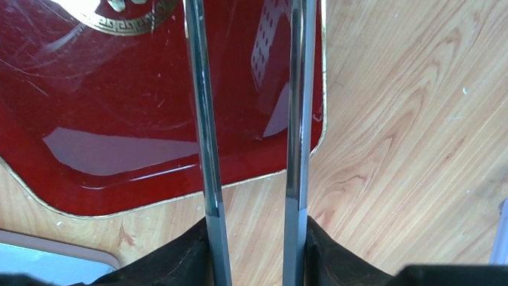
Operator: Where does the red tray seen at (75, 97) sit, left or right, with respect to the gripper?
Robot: Left.
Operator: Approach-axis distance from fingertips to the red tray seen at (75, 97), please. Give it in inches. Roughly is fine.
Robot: 2 in.
